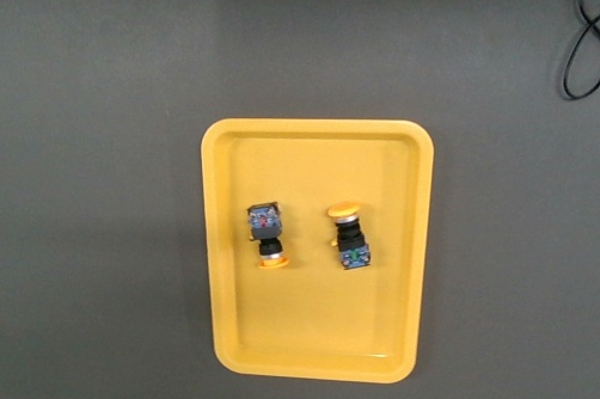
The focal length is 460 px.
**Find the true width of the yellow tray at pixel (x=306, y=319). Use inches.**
10.3 inches, roughly.

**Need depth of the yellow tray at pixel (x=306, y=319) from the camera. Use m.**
About 0.620 meters from the camera.

